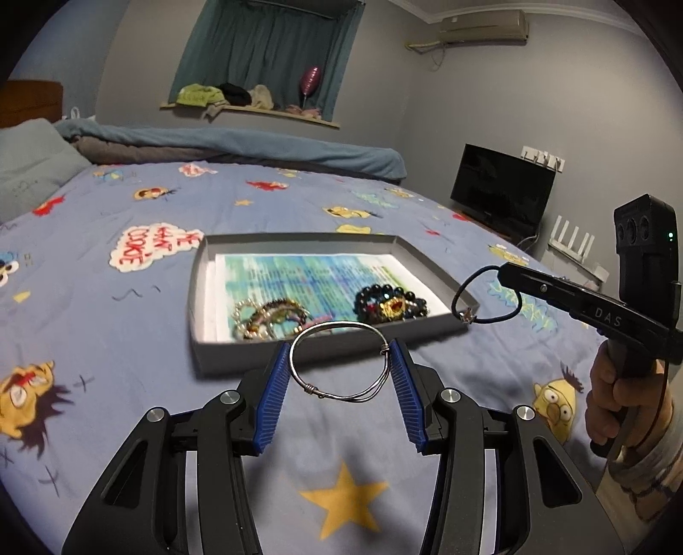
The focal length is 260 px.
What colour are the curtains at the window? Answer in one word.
Teal
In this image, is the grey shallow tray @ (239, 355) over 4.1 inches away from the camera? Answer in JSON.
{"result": true}
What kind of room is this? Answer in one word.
Bedroom
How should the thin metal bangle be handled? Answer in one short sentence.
Grip it gently so that the thin metal doesn't bend.
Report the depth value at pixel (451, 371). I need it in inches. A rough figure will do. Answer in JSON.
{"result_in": 9}
